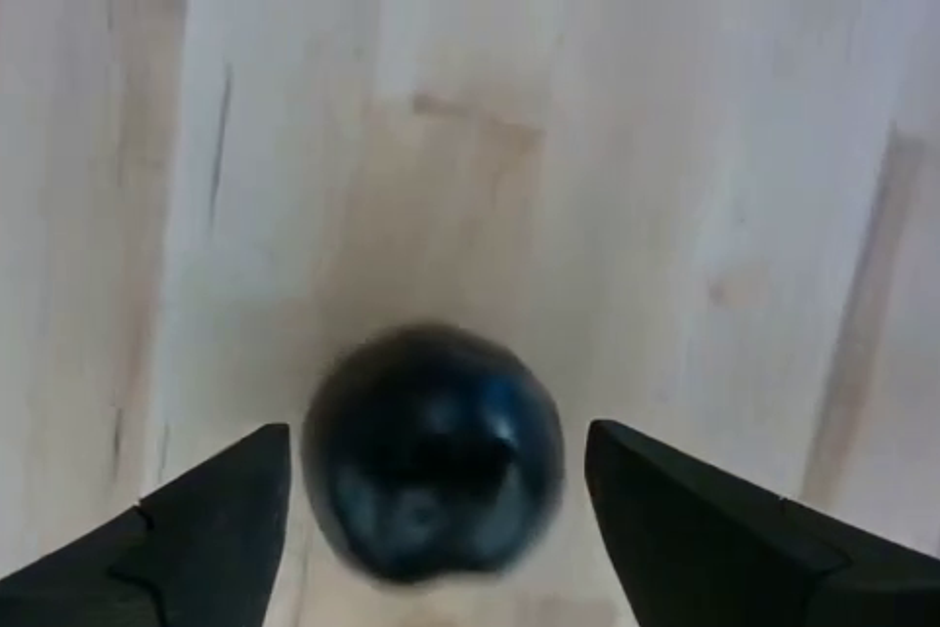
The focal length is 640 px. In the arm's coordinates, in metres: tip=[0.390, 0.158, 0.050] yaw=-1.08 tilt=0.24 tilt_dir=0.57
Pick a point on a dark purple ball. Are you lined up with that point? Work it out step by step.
Dark purple ball: pixel (434, 454)
Spot straight below the gripper: (447, 434)
Error right in the picture ≈ -0.003 m
Error up in the picture ≈ -0.004 m
Picture right, in the arm's axes = (cos(yaw), sin(yaw)) = (cos(-1.08), sin(-1.08)) = (0.471, -0.882)
Picture up, in the arm's axes = (-sin(yaw), cos(yaw)) = (0.882, 0.471)
Move = error right · picture right + error up · picture up = -0.003 · (0.471, -0.882) + (-0.004) · (0.882, 0.471) = (-0.005, 0.001) m
Target = tip + move = (0.390, 0.158) + (-0.005, 0.001) = (0.385, 0.159) m
Distance to move = √((-0.005)² + 0.001²) = 0.005 m
Lined up (within 0.02 m)? 0.005 < 0.02, so yes
